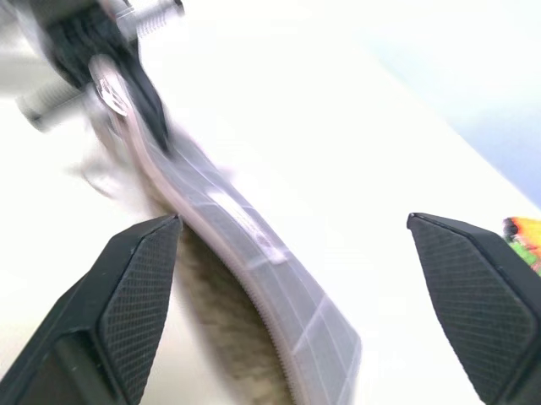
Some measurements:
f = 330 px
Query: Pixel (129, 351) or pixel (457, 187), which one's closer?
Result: Pixel (129, 351).
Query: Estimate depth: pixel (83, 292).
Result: 62 millimeters.
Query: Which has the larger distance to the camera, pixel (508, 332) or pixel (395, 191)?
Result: Pixel (395, 191).
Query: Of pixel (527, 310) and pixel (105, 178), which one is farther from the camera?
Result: Pixel (105, 178).
